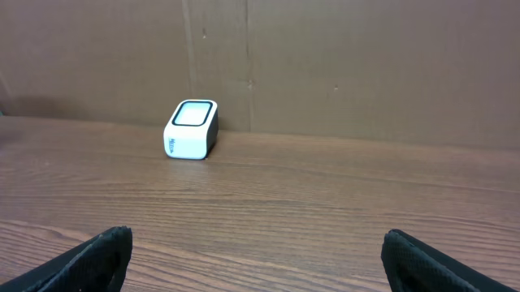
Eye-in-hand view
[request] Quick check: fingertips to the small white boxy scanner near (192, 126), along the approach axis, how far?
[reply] Around 41.5 centimetres
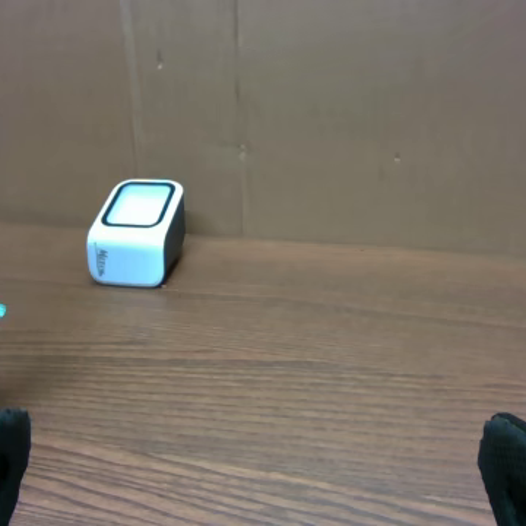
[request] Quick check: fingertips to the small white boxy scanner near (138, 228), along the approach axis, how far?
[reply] Around 41.5 centimetres
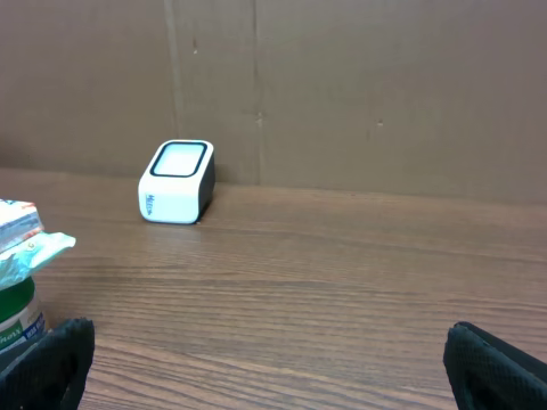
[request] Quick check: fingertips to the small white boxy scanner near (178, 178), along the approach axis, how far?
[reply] Around 41.5 centimetres
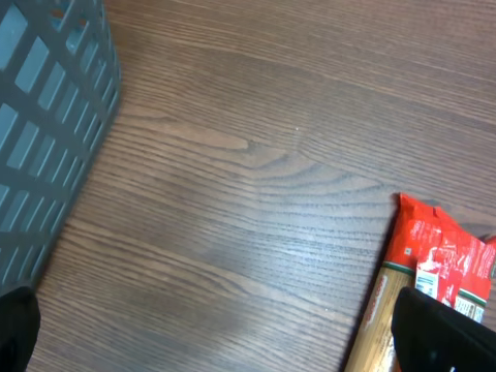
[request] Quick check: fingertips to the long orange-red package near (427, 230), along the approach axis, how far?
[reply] Around 16.4 centimetres
